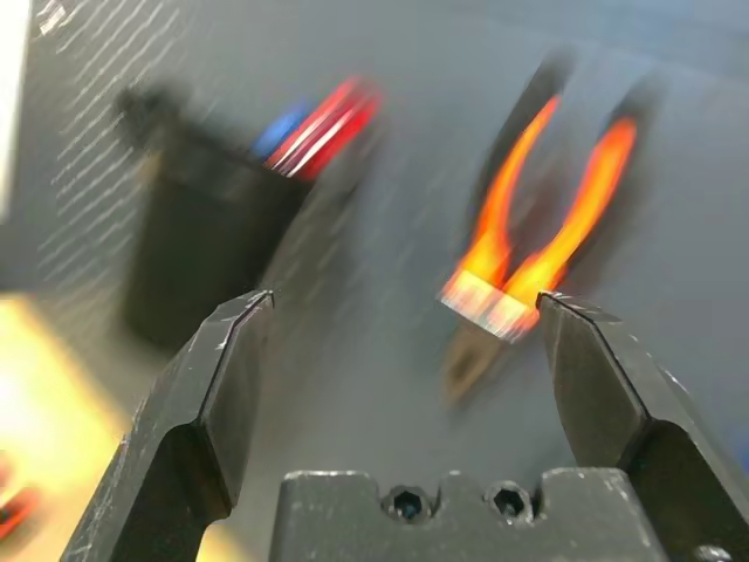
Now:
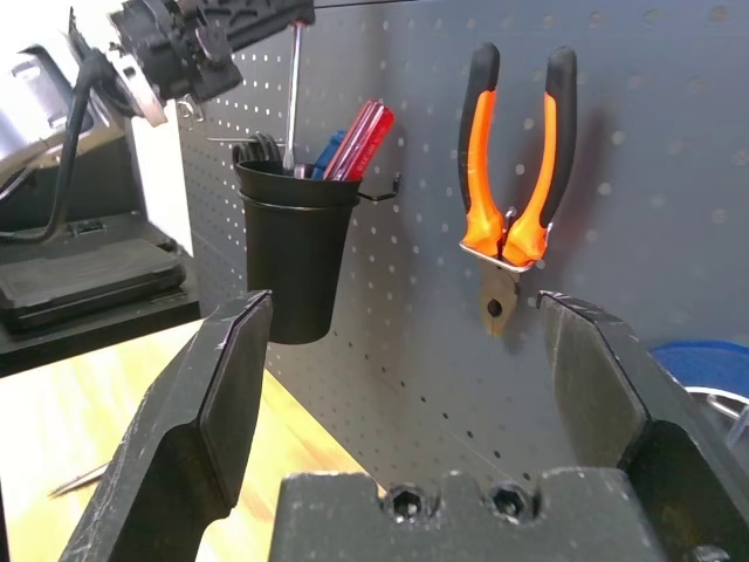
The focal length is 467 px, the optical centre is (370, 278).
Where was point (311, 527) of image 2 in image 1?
on the gripper
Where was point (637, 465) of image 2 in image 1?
on the gripper
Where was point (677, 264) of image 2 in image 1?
[692, 352]
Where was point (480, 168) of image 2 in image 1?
[507, 196]
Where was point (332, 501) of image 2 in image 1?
on the gripper
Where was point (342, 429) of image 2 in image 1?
hidden
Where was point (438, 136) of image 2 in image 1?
[426, 149]
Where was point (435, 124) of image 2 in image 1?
[426, 135]
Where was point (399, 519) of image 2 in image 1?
on the gripper
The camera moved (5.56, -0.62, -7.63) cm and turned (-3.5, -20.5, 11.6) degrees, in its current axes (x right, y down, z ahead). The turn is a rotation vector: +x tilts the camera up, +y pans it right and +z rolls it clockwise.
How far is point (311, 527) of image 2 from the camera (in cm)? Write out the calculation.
Match in image 1: it moves with the camera, so can't triangulate
Depth ≈ 5.5 cm
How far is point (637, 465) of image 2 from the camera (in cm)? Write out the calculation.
Match in image 1: it moves with the camera, so can't triangulate
Depth ≈ 8.2 cm
